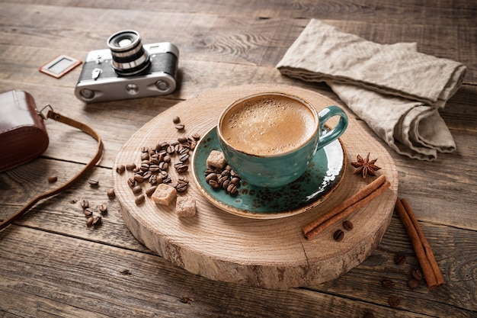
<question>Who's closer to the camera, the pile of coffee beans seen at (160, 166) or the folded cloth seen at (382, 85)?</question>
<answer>the pile of coffee beans</answer>
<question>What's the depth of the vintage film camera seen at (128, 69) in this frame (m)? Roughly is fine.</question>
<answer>0.85 m</answer>
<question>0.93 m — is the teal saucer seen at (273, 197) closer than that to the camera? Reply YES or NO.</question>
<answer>YES</answer>
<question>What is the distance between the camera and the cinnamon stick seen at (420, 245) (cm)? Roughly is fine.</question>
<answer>66 cm</answer>
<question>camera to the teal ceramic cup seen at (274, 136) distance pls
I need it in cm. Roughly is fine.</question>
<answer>63 cm</answer>
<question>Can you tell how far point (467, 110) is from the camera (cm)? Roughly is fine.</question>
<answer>80 cm</answer>
